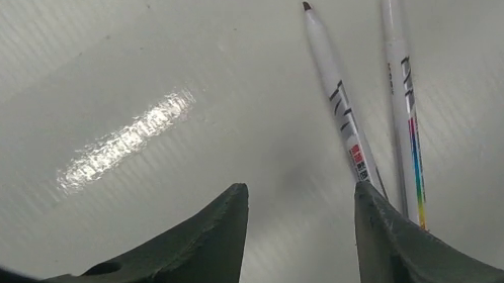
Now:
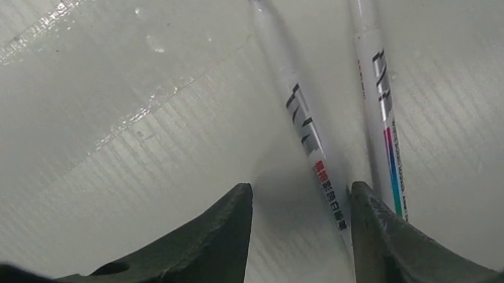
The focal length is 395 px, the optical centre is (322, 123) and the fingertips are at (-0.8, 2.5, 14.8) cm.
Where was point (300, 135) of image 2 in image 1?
[340, 123]
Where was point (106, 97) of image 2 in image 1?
[178, 89]
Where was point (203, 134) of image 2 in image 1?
[258, 120]
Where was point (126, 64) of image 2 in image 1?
[197, 61]
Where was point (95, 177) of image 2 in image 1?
[162, 157]
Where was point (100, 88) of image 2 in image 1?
[174, 81]
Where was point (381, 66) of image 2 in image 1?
[407, 68]
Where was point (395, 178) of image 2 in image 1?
[416, 160]
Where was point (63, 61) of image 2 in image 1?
[145, 57]
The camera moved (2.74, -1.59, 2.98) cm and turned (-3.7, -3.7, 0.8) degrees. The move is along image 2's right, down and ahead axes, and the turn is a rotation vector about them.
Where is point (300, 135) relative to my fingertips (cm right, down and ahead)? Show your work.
Same point in image 1: (340, 123)
Lens distortion: small
Corrected for the turn = (340, 123) rotated by (3.7, 3.7, -0.8) degrees = (366, 97)
Disparity in x = 366 - 300 = 66 px
Pixels from centre = 366 - 322 = 44 px
Depth = (focal length * move right - pixels from centre * move ahead) / disparity = (395 * 2.74 - 44 * 2.98) / 66 = (1082.3 - 131.12) / 66 = 951.18 / 66 = 14.4 cm
Right of the camera = (x - centre x) * depth / focal length = (300 - 322) * 14.4 / 395 = -0.8 cm
Down from the camera = (y - centre y) * depth / focal length = (135 - 123) * 14.4 / 395 = 0.4 cm
From the fingertips = (right, down, depth) - fingertips = (-0.8, 0.4, 14.4) - (-0.8, 2.5, 14.8) = (0.0, -2.1, -0.4) cm
Between the fingers? maybe
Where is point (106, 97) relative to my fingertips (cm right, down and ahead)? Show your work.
Same point in image 1: (178, 89)
Lens distortion: small
Corrected for the turn = (178, 89) rotated by (3.7, 3.7, -0.8) degrees = (205, 66)
Disparity in x = 205 - 106 = 99 px
Pixels from centre = 205 - 322 = -117 px
Depth = (focal length * move right - pixels from centre * move ahead) / disparity = (395 * 2.74 - (-117) * 2.98) / 99 = (1082.3 - (-348.66)) / 99 = 1430.96 / 99 = 14.5 cm
Right of the camera = (x - centre x) * depth / focal length = (106 - 322) * 14.5 / 395 = -7.9 cm
Down from the camera = (y - centre y) * depth / focal length = (97 - 123) * 14.5 / 395 = -1.0 cm
From the fingertips = (right, down, depth) - fingertips = (-7.9, -1.0, 14.5) - (-0.8, 2.5, 14.8) = (-7.1, -3.5, -0.3) cm
Between the fingers? no
